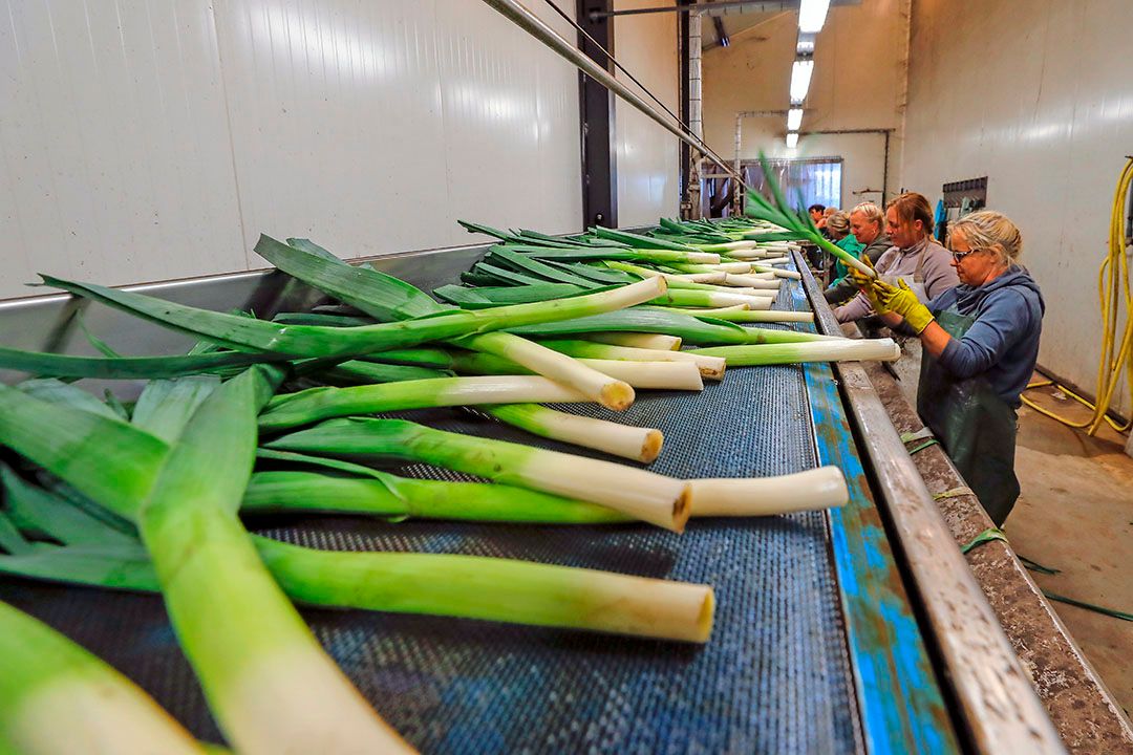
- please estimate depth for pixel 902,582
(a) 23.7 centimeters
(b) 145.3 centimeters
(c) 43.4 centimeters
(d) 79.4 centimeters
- d
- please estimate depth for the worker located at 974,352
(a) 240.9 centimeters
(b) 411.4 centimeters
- a
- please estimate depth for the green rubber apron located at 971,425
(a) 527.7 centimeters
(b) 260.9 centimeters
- b
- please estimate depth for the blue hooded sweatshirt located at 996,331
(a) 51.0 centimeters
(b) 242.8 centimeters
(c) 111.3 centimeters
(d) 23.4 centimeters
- b
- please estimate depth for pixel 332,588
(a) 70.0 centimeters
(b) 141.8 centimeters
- a
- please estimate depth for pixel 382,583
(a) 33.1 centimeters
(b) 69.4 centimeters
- b
